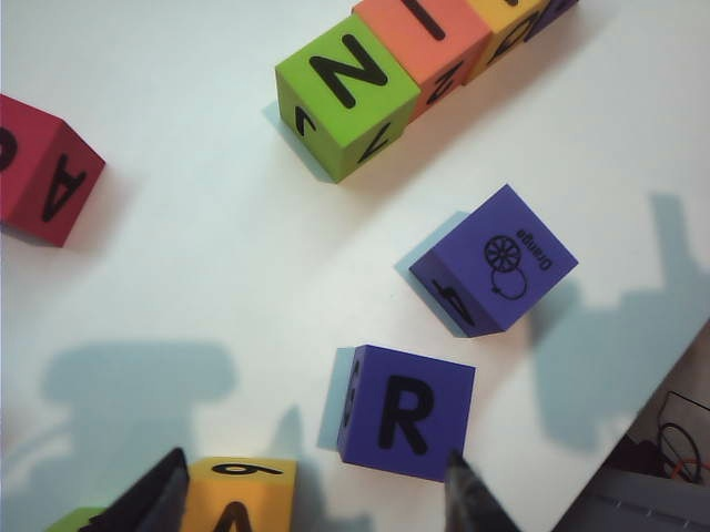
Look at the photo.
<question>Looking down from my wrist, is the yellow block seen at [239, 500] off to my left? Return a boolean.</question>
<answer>true</answer>
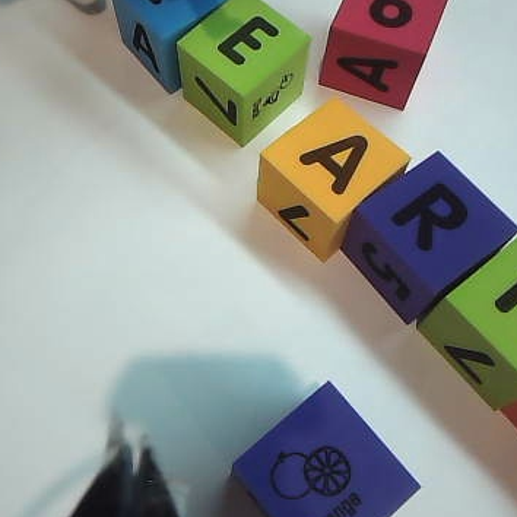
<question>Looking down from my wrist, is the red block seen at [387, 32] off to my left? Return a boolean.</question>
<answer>false</answer>
